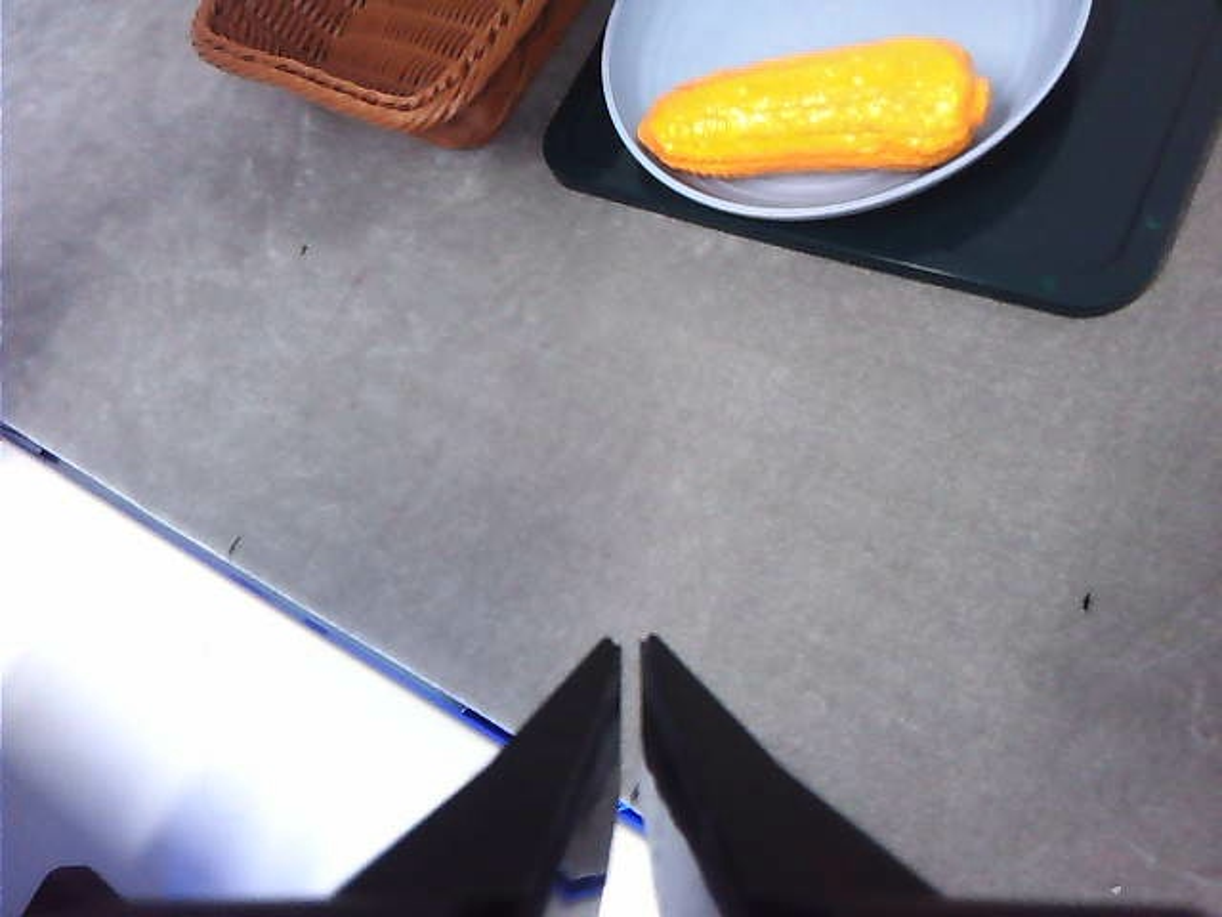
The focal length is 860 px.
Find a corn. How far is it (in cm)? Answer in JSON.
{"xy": [898, 104], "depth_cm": 31.4}
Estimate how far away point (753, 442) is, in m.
0.334
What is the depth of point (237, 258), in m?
0.460
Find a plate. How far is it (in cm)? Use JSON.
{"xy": [663, 42], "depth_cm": 39.8}
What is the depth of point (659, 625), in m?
0.321
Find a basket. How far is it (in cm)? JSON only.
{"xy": [388, 71], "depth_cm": 45.3}
